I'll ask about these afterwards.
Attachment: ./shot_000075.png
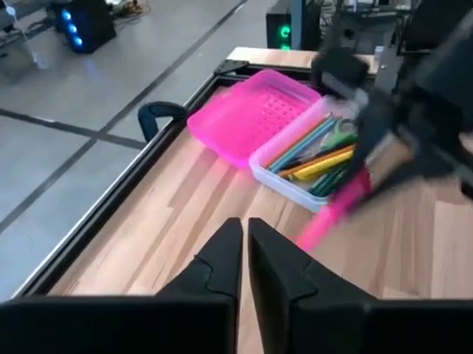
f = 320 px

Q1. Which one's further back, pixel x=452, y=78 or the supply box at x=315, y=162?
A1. The supply box at x=315, y=162.

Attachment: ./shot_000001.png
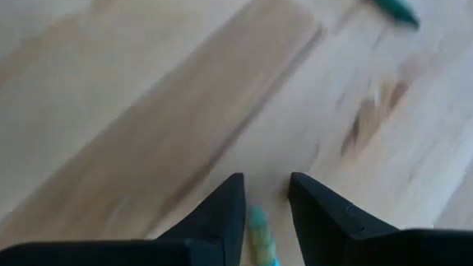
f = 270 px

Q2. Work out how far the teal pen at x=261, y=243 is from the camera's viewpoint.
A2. Approx. 10.0 cm.

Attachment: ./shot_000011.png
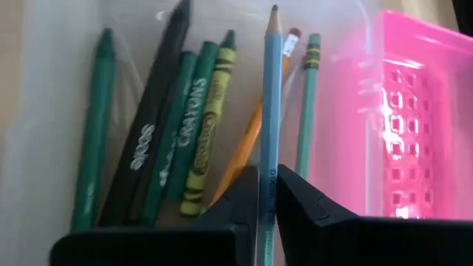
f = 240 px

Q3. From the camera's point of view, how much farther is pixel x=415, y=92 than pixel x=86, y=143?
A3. Approx. 8.0 cm.

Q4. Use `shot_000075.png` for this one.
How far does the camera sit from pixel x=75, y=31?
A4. Approx. 294.1 cm.

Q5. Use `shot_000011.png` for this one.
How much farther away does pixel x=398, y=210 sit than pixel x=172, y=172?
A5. Approx. 6.6 cm.

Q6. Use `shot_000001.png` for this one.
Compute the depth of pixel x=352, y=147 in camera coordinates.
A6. Approx. 11.2 cm.

